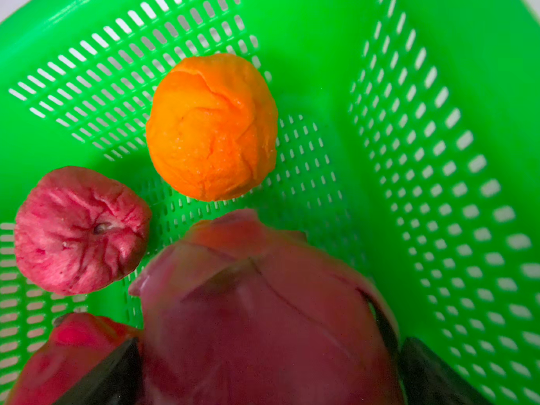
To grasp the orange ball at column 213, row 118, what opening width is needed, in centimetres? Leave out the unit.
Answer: 6.5
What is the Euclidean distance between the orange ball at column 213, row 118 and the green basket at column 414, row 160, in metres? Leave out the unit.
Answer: 0.092
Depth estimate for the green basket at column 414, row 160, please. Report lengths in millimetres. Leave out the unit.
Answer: 118
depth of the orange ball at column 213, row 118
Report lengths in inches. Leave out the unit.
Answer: 4.7
